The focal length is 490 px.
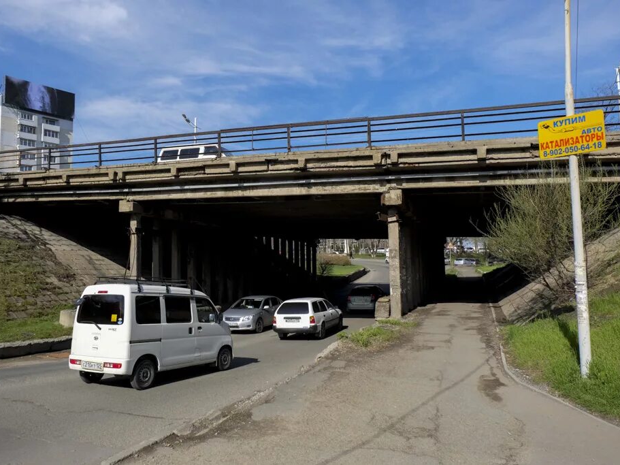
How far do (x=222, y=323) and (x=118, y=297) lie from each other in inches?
121

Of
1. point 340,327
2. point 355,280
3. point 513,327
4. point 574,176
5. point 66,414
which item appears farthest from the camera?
point 355,280

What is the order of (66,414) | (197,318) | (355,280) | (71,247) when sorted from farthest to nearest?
(355,280) → (71,247) → (197,318) → (66,414)

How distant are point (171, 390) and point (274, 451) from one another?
13.7 feet

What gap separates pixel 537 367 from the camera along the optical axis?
9.65 metres

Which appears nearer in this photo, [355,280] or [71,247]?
[71,247]

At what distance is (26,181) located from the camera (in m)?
24.5

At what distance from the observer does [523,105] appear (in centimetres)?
1755

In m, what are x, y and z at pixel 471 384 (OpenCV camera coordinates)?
(2.96, 2.77, 9.12)

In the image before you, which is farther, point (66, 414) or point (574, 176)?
point (574, 176)

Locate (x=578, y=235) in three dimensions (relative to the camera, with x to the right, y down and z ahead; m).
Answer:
(4.71, 0.06, 8.80)

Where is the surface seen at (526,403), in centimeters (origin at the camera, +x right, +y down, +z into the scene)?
(337, 266, 780)

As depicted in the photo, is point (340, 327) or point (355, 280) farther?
point (355, 280)

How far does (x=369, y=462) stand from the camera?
537cm

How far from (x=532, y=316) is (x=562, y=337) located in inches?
215

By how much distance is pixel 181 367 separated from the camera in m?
10.2

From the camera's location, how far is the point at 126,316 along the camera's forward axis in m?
8.98

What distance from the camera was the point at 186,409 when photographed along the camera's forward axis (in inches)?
307

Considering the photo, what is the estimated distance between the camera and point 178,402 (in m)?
8.30

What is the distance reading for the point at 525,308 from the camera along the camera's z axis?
1811 cm

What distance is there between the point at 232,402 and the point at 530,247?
9157mm

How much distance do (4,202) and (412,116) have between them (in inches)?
840

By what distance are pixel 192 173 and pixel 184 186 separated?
43.5 inches
